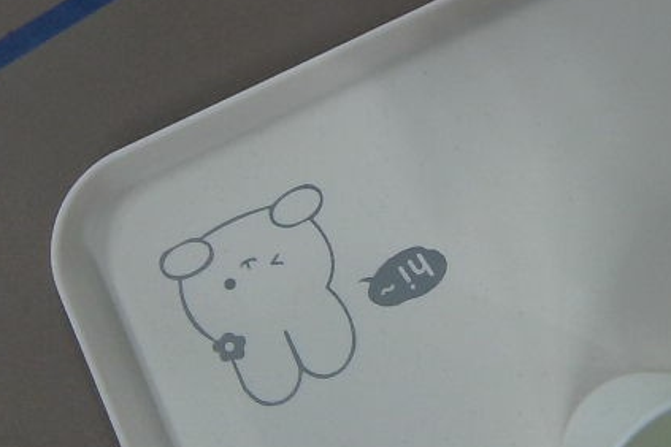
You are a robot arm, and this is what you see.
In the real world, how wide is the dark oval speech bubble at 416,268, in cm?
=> 1.5
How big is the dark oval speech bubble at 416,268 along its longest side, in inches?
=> 1.1
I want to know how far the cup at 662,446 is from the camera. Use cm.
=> 23.8
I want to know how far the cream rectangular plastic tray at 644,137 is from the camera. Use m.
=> 0.255
